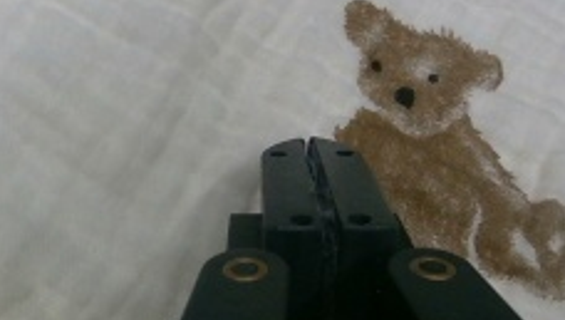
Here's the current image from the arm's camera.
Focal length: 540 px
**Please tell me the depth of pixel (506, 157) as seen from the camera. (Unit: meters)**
0.125 meters

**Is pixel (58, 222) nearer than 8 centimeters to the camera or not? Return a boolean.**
false

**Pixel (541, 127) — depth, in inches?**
5.1 inches

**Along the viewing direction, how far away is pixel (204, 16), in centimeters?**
12.5 centimeters

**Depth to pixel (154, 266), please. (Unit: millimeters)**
102 millimeters

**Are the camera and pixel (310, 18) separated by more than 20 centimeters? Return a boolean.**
false

